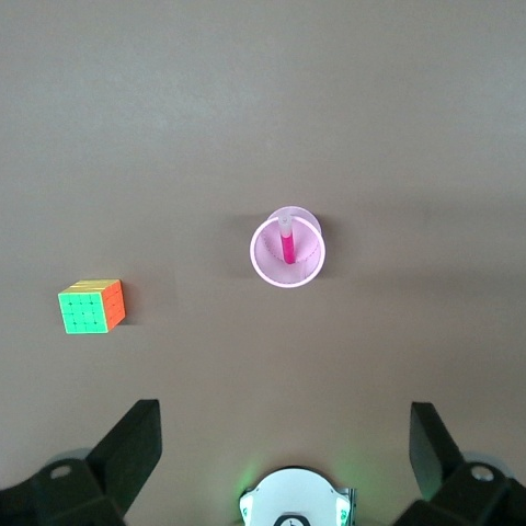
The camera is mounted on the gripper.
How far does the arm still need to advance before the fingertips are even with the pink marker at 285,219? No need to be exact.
34 centimetres
